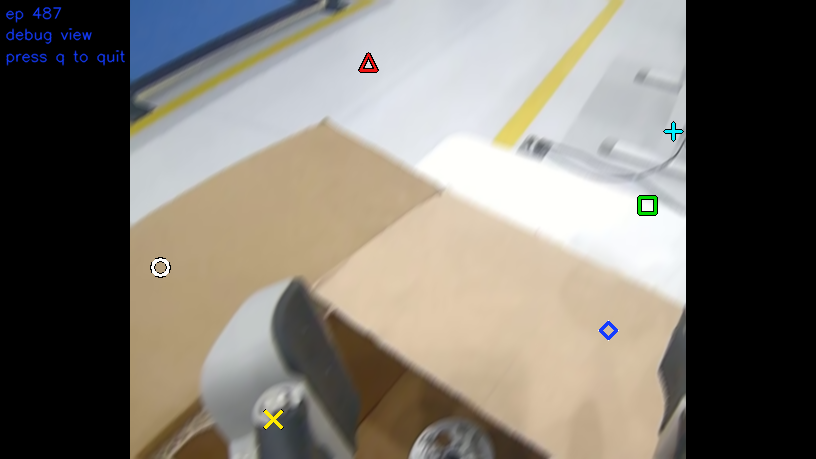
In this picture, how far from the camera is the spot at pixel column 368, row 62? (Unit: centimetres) 235.3
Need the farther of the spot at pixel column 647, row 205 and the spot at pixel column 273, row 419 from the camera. spot at pixel column 647, row 205
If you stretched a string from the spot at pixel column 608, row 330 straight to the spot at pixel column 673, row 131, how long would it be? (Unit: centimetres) 147.2
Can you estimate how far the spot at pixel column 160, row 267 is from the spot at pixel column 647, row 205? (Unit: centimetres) 51.6
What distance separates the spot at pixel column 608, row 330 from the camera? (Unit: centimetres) 19.3
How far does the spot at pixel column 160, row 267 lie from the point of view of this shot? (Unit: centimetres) 25.2
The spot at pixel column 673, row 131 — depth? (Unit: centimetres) 129.3
